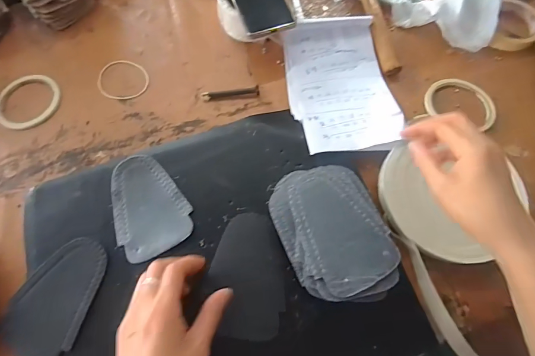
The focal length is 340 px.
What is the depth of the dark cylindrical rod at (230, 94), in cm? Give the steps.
Endpoints: (201, 98), (259, 90)
True size ≈ 8.8 cm
Size in pixels = √((259 - 201)² + (98 - 90)²) = 59 px
Depth = focal length · true size / size in pixels = 340 · 8.8 / 59 = 50.7 cm
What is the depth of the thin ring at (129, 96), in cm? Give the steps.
Endpoints: (97, 80), (150, 80)
True size ≈ 8.2 cm
Size in pixels = 150 - 97 = 53 px
Depth = focal length · true size / size in pixels = 340 · 8.2 / 53 = 52.6 cm
